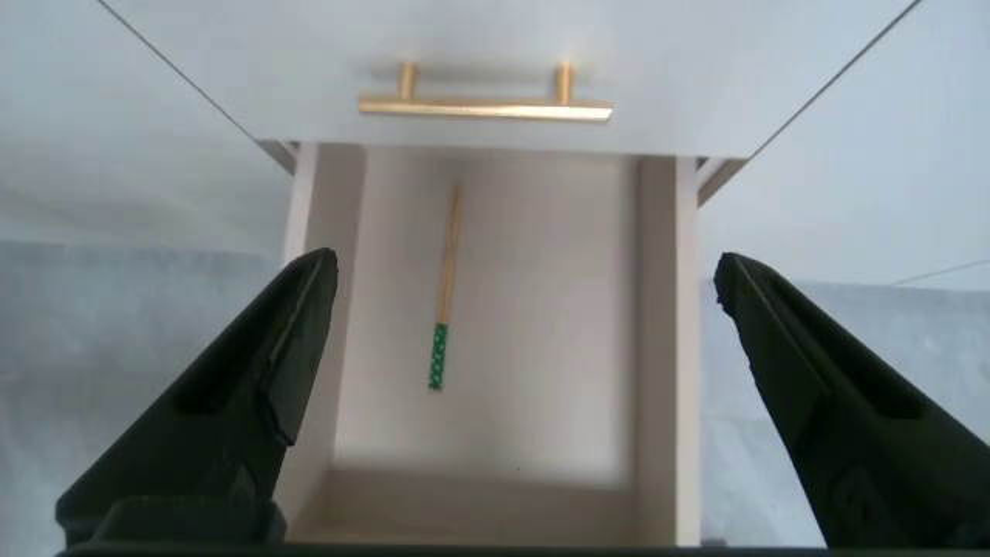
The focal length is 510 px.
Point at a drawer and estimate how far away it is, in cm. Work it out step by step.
Pixel: (706, 68)
Opposite edges: (189, 78), (831, 78)
Apparent size = 831 - 189 = 642 px
Real size ≈ 38.0 cm
Depth = focal length * real size / apparent size = 510 * 38.0 / 642 = 30.2 cm
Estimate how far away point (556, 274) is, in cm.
59.5
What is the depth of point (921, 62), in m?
0.27
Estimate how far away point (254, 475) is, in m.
0.09
